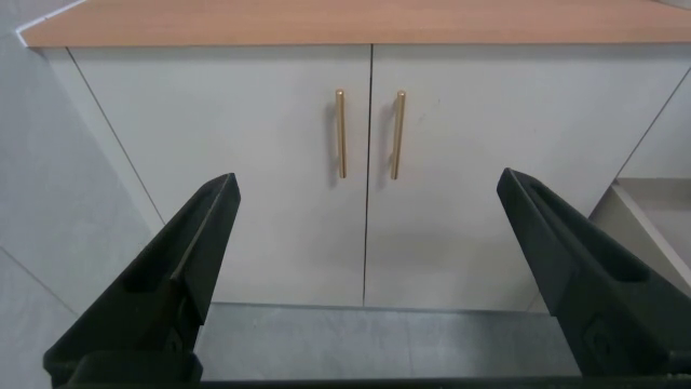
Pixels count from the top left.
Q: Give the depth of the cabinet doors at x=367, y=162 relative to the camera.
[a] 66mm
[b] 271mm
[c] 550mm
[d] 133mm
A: c
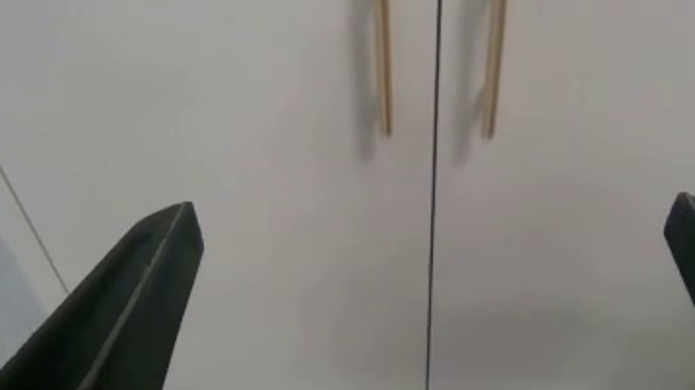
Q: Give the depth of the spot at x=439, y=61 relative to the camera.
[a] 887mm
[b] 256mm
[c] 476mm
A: c
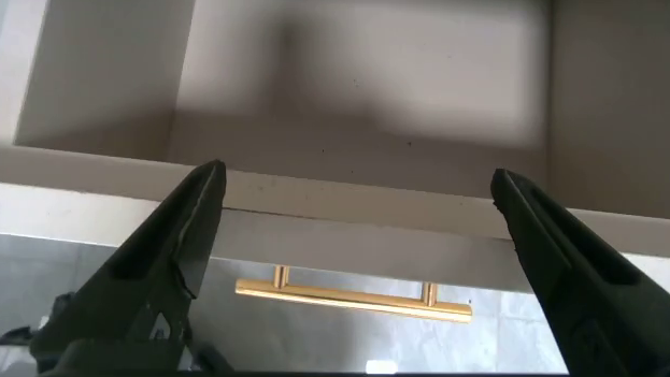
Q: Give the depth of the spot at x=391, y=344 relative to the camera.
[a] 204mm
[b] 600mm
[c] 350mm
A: b
